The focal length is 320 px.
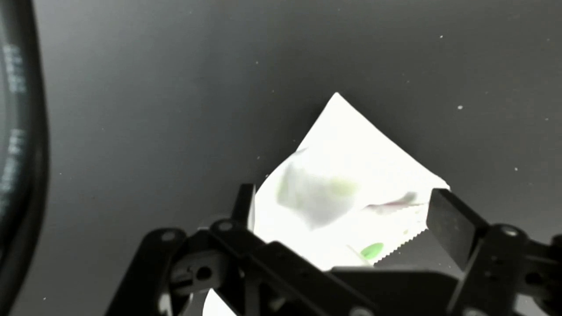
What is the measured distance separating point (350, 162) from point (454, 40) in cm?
8.7

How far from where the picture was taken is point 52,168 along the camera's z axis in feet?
0.639

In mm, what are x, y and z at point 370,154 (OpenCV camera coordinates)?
(52, -3, 191)

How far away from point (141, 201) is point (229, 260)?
0.124m

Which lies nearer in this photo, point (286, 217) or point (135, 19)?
point (135, 19)

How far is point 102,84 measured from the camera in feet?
0.582

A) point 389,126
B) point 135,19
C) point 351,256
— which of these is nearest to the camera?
point 135,19

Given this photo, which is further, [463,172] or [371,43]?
[463,172]

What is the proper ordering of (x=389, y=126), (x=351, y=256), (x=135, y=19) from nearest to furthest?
(x=135, y=19) < (x=389, y=126) < (x=351, y=256)

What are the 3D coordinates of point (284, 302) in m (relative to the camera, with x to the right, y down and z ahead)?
(0.000, 0.037, 0.083)

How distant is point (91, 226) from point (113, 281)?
0.154 feet

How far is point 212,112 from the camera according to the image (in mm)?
185

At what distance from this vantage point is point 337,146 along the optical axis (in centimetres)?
18.9

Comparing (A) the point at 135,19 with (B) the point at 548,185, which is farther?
(B) the point at 548,185

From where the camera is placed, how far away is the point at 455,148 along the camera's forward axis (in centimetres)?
20.0

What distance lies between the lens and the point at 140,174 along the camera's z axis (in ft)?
0.652

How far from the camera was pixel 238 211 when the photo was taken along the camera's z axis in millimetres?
128

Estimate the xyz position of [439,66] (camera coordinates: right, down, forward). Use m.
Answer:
(0.088, -0.052, 0.181)

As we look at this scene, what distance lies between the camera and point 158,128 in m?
0.188

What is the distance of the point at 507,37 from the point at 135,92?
0.207 meters

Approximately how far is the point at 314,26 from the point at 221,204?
121 mm

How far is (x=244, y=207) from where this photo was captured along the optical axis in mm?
131

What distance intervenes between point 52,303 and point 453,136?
29.9cm
